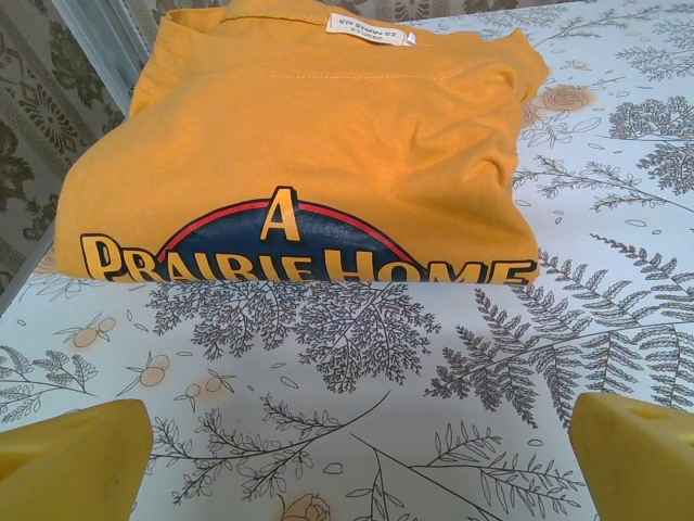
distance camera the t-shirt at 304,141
183 millimetres
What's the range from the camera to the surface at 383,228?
172 millimetres
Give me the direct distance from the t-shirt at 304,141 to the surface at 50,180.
285 millimetres
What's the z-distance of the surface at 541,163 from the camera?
234 millimetres
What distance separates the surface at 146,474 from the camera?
159 millimetres
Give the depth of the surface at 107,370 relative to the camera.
191 millimetres
